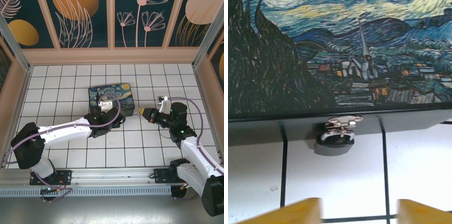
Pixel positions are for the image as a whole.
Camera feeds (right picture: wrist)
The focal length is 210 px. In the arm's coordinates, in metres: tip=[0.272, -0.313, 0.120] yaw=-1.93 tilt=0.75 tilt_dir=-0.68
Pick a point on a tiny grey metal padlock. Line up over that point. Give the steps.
Tiny grey metal padlock: at (335, 143)
Where the gripper would land: (324, 195)
Offset right in the image ≈ 0.003 m
Offset up in the image ≈ 0.043 m
Image right, in the arm's axes = (cos(yaw), sin(yaw)) = (cos(-1.93), sin(-1.93)) = (-0.352, -0.936)
Image up, in the arm's axes = (-sin(yaw), cos(yaw)) = (0.936, -0.352)
Move = offset right · image right + offset up · image up = 0.003 · (-0.352, -0.936) + 0.043 · (0.936, -0.352) = (0.039, -0.018) m
Target = tip + move = (0.272, -0.313) + (0.039, -0.018) = (0.311, -0.331) m
Distance to move = √(0.039² + (-0.018)²) = 0.043 m
Lined up before moving (within 0.02 m)? 0.043 ≥ 0.02, so no
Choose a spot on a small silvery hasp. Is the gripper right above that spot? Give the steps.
Small silvery hasp: at (342, 122)
Where the gripper would land: (324, 195)
Offset right in the image ≈ 0.001 m
Offset up in the image ≈ 0.051 m
Image right, in the arm's axes = (cos(yaw), sin(yaw)) = (cos(-1.93), sin(-1.93)) = (-0.352, -0.936)
Image up, in the arm's axes = (-sin(yaw), cos(yaw)) = (0.936, -0.352)
Move = offset right · image right + offset up · image up = 0.001 · (-0.352, -0.936) + 0.051 · (0.936, -0.352) = (0.047, -0.019) m
Target = tip + move = (0.272, -0.313) + (0.047, -0.019) = (0.319, -0.332) m
Distance to move = √(0.047² + (-0.019)²) = 0.051 m
Lined up (within 0.02 m)? 0.051 ≥ 0.02, so no
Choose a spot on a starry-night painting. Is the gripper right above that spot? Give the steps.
Starry-night painting: at (346, 54)
Where the gripper would land: (324, 195)
Offset right in the image ≈ -0.001 m
Offset up in the image ≈ 0.094 m
Image right, in the arm's axes = (cos(yaw), sin(yaw)) = (cos(-1.93), sin(-1.93)) = (-0.352, -0.936)
Image up, in the arm's axes = (-sin(yaw), cos(yaw)) = (0.936, -0.352)
Move = offset right · image right + offset up · image up = -0.001 · (-0.352, -0.936) + 0.094 · (0.936, -0.352) = (0.088, -0.032) m
Target = tip + move = (0.272, -0.313) + (0.088, -0.032) = (0.360, -0.345) m
Distance to move = √(0.088² + (-0.032)²) = 0.094 m
Lined up (within 0.02 m)? 0.094 ≥ 0.02, so no
